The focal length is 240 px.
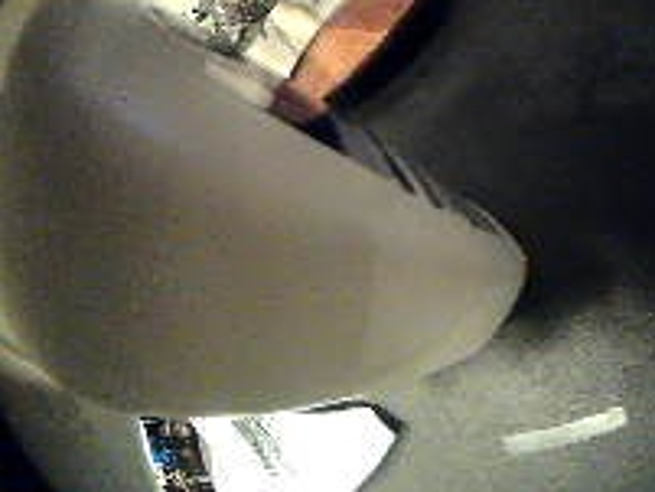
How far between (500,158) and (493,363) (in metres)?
0.099

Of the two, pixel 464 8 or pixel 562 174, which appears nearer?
pixel 562 174

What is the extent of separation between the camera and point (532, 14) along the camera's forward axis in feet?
0.248

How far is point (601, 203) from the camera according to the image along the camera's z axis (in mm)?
56

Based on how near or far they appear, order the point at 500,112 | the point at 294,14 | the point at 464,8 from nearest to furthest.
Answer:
the point at 500,112 → the point at 464,8 → the point at 294,14

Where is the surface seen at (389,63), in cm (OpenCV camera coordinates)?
(5.2, -17.6, 19.1)

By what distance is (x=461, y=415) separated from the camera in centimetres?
9.2

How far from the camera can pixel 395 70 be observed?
18.0 cm

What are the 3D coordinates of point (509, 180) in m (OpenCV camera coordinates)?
(0.085, -0.029, 0.091)

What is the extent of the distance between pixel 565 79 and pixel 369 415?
0.706ft

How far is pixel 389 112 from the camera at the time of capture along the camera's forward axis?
17.4 cm

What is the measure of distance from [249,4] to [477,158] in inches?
16.37

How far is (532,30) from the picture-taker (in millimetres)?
78

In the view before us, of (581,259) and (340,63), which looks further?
(340,63)

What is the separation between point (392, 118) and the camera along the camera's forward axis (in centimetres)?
16.9

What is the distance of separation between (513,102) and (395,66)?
0.436 feet

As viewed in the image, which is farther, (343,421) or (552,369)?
(343,421)

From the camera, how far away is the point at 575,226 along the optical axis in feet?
0.213

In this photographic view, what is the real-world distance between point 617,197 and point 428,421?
136 mm

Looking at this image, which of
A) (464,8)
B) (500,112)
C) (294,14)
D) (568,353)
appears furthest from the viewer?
(294,14)

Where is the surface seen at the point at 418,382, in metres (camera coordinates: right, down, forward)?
(0.042, 0.073, 0.114)

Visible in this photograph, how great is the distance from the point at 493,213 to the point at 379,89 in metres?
0.165

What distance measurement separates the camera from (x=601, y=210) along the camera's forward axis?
0.183 ft
